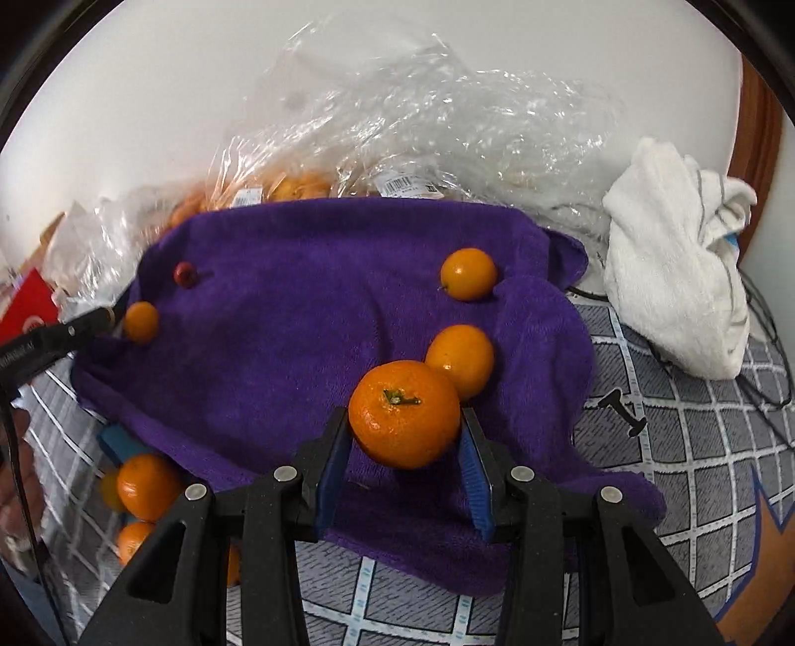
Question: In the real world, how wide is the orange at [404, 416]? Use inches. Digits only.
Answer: 1.5

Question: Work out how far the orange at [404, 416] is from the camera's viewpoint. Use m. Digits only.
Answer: 0.099

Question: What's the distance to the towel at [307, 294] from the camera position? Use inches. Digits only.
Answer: 7.9

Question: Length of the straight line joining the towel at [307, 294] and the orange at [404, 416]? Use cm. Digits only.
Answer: 13.3

